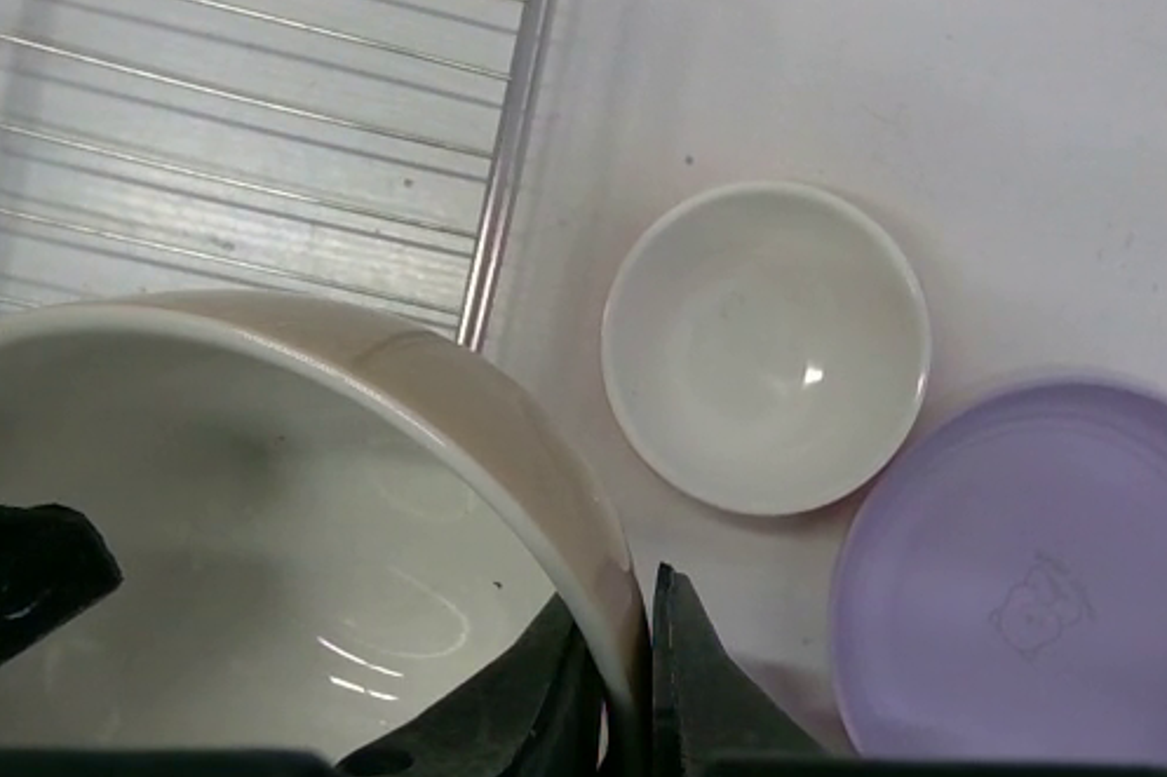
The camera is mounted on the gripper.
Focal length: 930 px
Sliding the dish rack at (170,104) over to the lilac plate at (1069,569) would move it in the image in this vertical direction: down.
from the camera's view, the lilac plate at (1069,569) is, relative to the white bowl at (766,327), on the right.
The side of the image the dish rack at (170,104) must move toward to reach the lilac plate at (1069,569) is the right.
